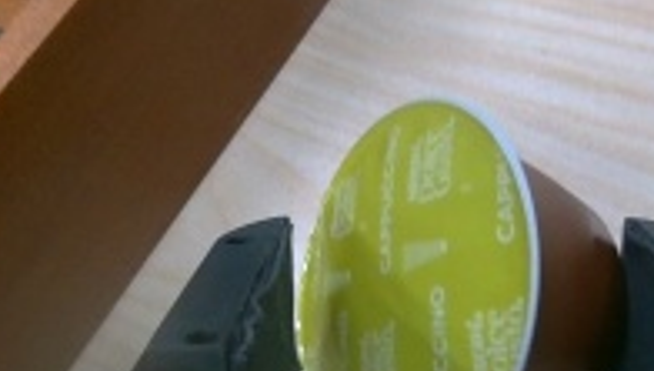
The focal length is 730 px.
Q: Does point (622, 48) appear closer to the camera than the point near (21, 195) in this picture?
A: nope
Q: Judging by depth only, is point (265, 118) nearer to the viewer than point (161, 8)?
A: nope
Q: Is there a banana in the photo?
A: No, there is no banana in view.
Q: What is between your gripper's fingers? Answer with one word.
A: Capsule
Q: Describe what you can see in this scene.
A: A coffee capsule with a yellow-green printed lid and a brown body sits between two dark gripper fingers. Behind it is a pale surface with a wood-like grain, and a brown band runs diagonally across the upper left.
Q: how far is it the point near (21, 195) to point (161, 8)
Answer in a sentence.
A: The distance separating the point near (21, 195) and point (161, 8) is roughly 3.9 cm.
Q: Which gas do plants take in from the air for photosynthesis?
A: Carbon dioxide
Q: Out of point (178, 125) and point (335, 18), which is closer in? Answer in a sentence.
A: Looking at point (178, 125) and point (335, 18), what sits nearer the lens is point (178, 125).
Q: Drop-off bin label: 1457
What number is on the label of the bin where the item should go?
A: The bin's label number is 1457.
